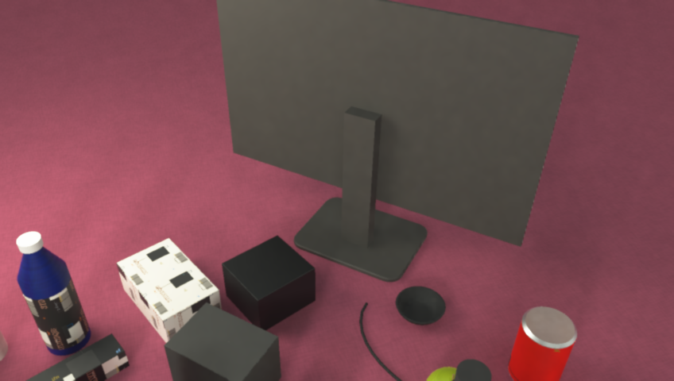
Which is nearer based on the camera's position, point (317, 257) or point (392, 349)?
point (392, 349)

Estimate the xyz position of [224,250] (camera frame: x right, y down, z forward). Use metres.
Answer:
(-0.209, 0.112, 1.072)

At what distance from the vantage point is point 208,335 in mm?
797

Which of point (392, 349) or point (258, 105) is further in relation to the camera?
point (258, 105)

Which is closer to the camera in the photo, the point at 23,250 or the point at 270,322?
the point at 23,250

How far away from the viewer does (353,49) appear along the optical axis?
887 millimetres

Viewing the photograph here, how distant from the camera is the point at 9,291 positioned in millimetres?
982

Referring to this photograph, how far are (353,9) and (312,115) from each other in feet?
0.692

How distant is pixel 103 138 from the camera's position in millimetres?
1382

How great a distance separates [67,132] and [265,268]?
0.768 metres

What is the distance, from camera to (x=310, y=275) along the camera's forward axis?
3.052ft

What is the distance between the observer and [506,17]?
2.086 m

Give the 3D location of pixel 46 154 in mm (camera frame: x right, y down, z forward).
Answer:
(-666, -83, 1323)

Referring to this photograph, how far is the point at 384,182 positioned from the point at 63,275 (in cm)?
52.1

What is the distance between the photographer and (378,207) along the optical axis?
1182 millimetres

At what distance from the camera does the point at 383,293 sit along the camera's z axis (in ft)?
3.253

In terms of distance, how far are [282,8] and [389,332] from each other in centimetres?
54.3
